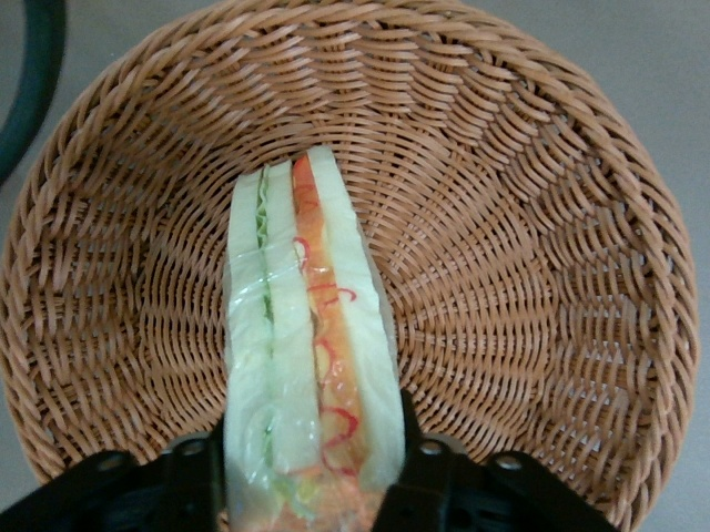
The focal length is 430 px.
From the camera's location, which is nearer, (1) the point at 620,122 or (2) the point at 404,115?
(1) the point at 620,122

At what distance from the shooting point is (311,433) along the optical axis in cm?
11.8

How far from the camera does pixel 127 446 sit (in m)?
0.216

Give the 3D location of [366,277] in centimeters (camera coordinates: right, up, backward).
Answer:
(0.3, -0.2, -14.3)

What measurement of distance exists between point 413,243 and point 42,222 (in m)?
0.163

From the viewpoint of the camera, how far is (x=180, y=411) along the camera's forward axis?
22.8cm

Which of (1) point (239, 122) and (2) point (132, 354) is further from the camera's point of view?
(2) point (132, 354)

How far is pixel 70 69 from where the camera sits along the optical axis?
0.225 metres

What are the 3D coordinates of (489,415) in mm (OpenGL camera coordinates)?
(67, -73, -217)

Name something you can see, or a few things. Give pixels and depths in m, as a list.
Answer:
- sandwich [306, 331]: 0.132 m

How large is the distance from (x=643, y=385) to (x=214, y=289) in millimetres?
200

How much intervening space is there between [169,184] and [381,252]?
0.110 m

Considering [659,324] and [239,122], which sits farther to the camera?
[239,122]

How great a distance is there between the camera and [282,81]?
191 millimetres

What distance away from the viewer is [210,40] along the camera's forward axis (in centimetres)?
16.7

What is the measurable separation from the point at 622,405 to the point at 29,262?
0.261m

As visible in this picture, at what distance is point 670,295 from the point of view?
6.46 inches

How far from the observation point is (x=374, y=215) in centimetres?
21.0
